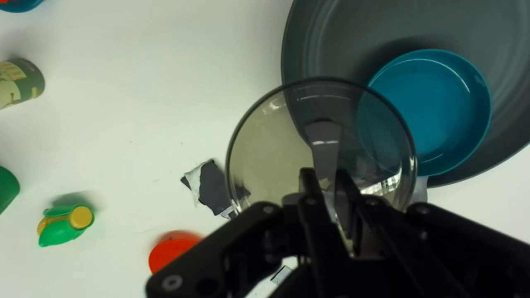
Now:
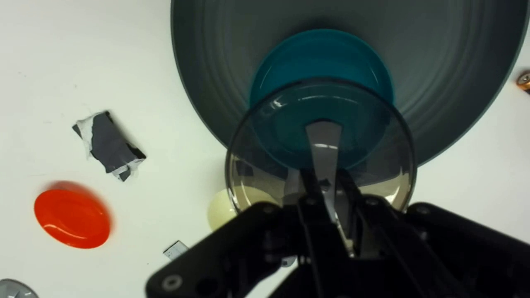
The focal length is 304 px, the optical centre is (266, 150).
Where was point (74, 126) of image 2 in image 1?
[182, 179]
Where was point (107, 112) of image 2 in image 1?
[212, 161]
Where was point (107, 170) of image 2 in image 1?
[216, 213]
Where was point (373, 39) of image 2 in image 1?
[453, 48]
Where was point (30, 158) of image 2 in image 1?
[141, 216]
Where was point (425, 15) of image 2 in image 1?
[499, 18]
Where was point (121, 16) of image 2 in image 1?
[222, 76]
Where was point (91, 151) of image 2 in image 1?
[199, 199]
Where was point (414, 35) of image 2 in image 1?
[491, 37]
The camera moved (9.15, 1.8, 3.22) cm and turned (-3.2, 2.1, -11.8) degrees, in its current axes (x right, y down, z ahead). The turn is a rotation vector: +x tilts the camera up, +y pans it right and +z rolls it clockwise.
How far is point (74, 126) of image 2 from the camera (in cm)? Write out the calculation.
Match in image 1: (182, 179)
Lens distortion: small
With the camera's turn undone = (182, 179) rotated by (3.2, -2.1, 11.8) degrees = (168, 143)
Disparity in x = 168 - 74 = 94 px
Pixels from centre = 168 - 266 = -98 px
Depth = (focal length * move right - pixels from centre * move ahead) / disparity = (304 * 9.15 - (-98) * 3.22) / 94 = (2781.6 - (-315.56)) / 94 = 3097.16 / 94 = 32.9 cm
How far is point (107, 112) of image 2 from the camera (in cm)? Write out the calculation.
Match in image 1: (212, 161)
Lens distortion: small
With the camera's turn undone = (212, 161) rotated by (3.2, -2.1, 11.8) degrees = (201, 132)
Disparity in x = 201 - 107 = 94 px
Pixels from centre = 201 - 266 = -65 px
Depth = (focal length * move right - pixels from centre * move ahead) / disparity = (304 * 9.15 - (-65) * 3.22) / 94 = (2781.6 - (-209.3)) / 94 = 2990.9 / 94 = 31.8 cm
